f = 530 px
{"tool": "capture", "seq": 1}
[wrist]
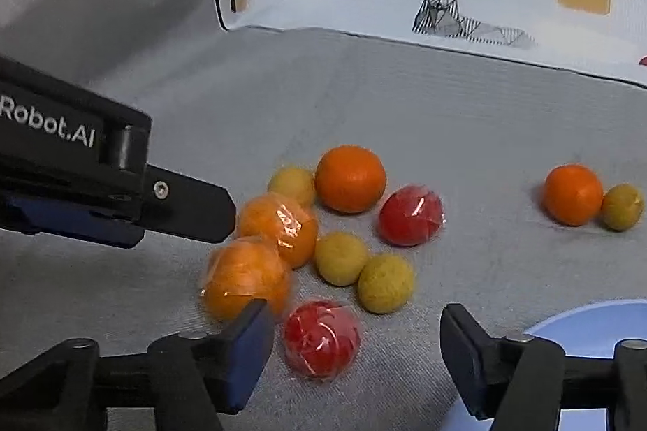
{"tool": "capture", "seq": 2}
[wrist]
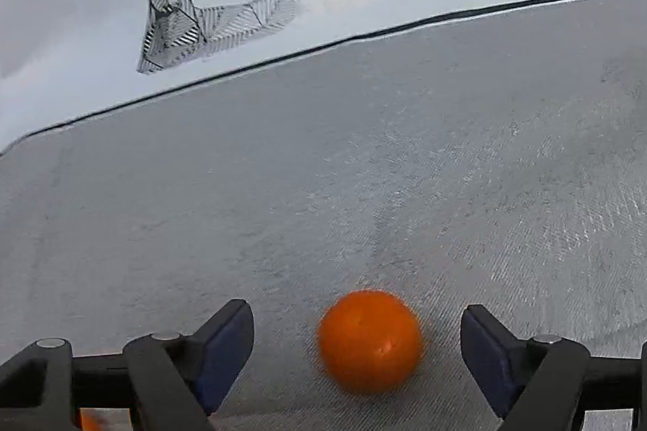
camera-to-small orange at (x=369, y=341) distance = 0.17m
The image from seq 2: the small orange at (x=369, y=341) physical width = 0.04m
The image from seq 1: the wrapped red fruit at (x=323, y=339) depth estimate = 0.20m
